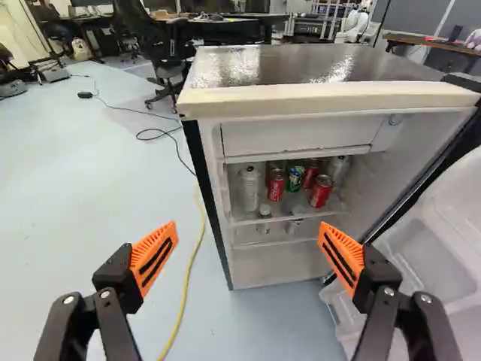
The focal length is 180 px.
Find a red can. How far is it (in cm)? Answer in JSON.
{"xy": [323, 182], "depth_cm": 54.2}
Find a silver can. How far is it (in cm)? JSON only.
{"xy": [249, 173], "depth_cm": 48.9}
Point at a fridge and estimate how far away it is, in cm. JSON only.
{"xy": [289, 105], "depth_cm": 22.3}
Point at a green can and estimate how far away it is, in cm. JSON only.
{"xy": [294, 171], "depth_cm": 57.0}
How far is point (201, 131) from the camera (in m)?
0.239
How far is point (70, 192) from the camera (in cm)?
116.1
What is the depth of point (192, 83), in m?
0.252
